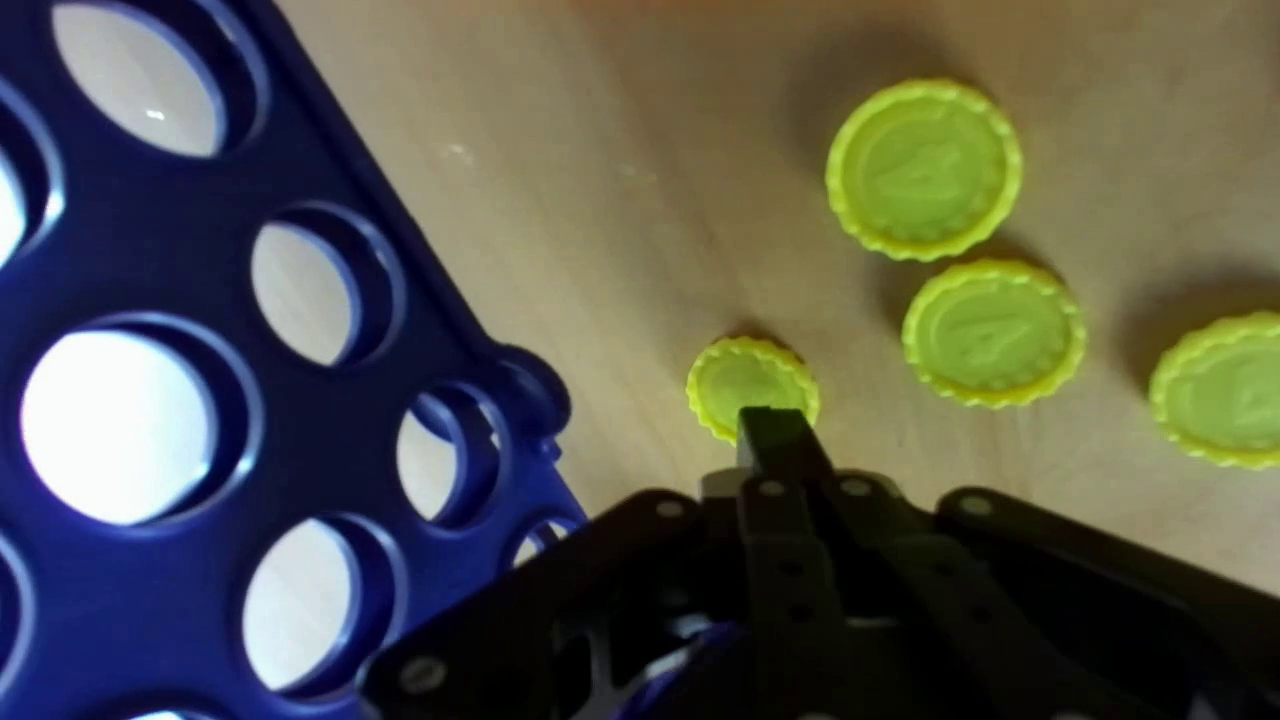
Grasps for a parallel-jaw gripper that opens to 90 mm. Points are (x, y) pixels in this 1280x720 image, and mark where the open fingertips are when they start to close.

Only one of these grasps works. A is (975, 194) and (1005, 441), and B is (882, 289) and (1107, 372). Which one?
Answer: B

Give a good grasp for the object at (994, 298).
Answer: [[852, 321], [1157, 332]]

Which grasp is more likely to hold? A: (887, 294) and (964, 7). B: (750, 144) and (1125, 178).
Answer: B

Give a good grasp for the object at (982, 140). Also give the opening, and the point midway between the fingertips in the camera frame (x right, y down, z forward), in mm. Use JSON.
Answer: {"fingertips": [[775, 143], [1084, 198]], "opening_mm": 53, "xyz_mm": [49, -35, 130]}

